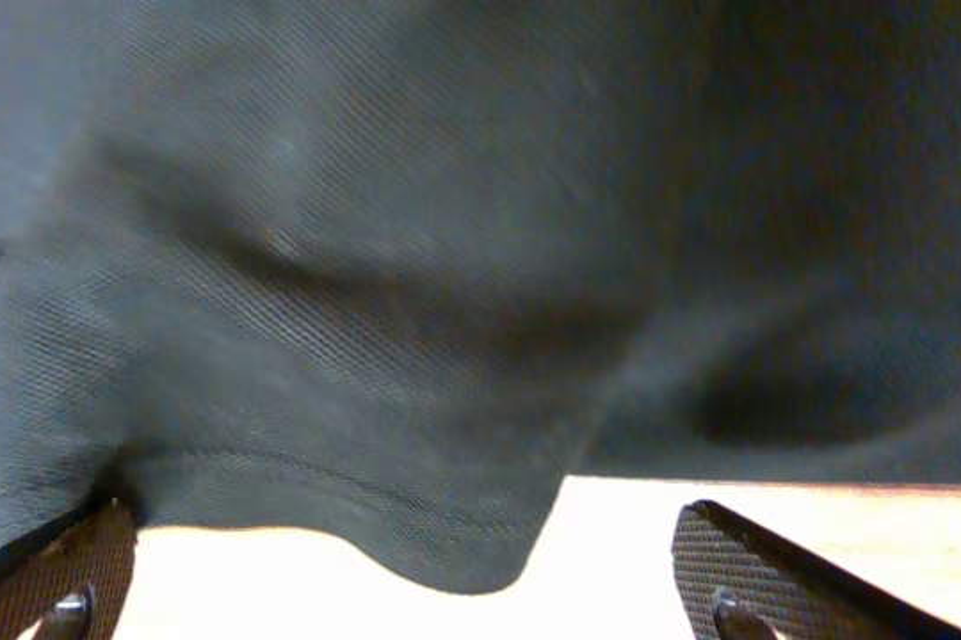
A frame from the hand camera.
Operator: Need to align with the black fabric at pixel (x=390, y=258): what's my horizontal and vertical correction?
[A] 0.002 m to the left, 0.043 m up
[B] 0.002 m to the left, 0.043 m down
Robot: A
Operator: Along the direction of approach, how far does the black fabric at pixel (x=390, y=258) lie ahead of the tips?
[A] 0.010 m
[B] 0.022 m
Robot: A
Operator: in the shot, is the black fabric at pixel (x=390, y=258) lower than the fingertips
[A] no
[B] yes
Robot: A
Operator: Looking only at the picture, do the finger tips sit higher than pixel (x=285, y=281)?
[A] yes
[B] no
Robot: B
